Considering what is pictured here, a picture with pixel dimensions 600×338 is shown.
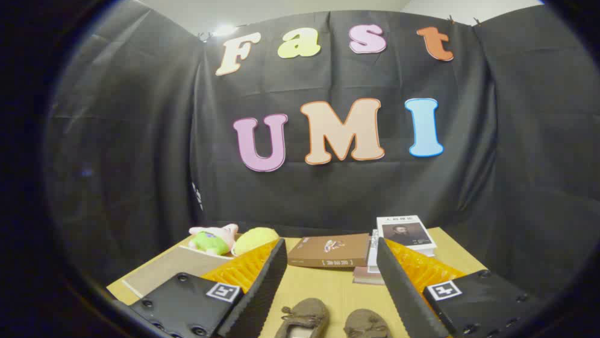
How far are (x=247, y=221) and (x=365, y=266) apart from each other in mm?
783

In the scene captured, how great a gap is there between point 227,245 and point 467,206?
1.122 metres

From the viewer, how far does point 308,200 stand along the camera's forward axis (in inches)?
38.74

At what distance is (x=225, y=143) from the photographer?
1094mm

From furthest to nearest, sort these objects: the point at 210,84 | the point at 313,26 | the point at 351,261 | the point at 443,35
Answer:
the point at 210,84, the point at 313,26, the point at 443,35, the point at 351,261

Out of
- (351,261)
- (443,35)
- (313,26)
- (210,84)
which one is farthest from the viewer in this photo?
(210,84)

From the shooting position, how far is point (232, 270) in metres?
0.100

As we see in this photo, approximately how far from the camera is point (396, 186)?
0.832 m

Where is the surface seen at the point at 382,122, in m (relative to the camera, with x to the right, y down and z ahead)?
(0.372, -0.246, 0.830)

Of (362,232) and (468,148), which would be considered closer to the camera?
(468,148)

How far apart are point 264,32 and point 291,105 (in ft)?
2.281

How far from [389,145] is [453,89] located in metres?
0.485

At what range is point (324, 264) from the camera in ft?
1.798

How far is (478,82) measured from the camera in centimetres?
57.1

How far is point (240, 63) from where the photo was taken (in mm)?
1057

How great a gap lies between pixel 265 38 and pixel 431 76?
1031 millimetres

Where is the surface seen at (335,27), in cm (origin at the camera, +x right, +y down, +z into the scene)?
(14.9, -93.3, 84.6)

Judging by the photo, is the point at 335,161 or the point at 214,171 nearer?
the point at 335,161

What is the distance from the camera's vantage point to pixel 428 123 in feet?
2.461

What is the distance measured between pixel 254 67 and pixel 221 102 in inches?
12.03

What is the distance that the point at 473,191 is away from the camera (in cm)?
68.7

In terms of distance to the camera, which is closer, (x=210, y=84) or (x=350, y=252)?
(x=350, y=252)

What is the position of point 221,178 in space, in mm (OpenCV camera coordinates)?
(-472, 64, 1114)
